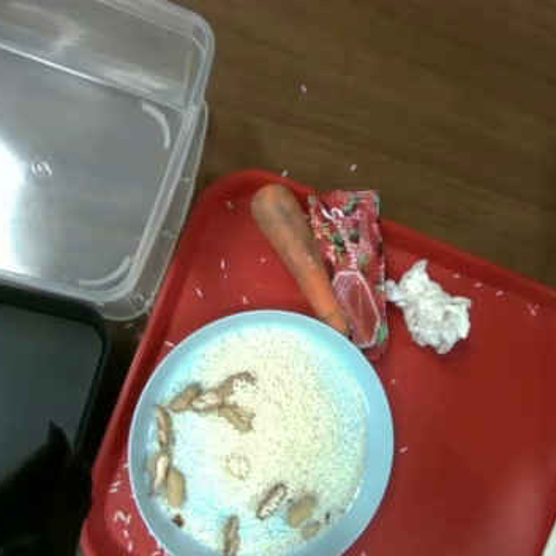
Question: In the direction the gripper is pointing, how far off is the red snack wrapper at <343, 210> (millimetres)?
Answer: About 314 millimetres.

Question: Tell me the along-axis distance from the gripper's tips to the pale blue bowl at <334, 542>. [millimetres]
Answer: The pale blue bowl at <334, 542> is 176 millimetres ahead.

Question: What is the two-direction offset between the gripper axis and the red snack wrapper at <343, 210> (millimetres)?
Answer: Aligning the claw with the red snack wrapper at <343, 210> in the tool frame takes 8 millimetres to the right and 51 millimetres down.

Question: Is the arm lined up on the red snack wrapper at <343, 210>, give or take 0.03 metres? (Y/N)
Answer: N.

